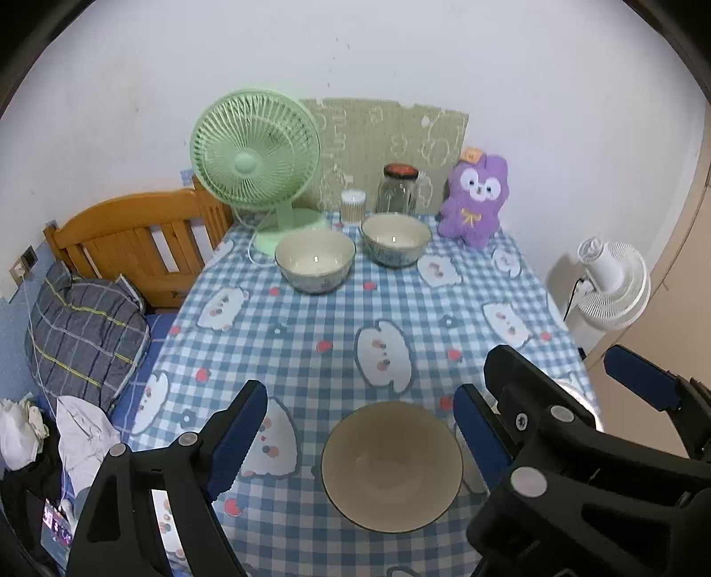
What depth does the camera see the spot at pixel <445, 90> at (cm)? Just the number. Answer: 41
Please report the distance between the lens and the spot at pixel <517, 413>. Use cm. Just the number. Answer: 7
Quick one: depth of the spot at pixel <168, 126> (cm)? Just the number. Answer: 42
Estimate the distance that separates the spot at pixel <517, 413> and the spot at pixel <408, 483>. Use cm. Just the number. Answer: 20
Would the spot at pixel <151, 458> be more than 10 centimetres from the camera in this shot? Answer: no
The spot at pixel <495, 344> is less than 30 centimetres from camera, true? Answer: no
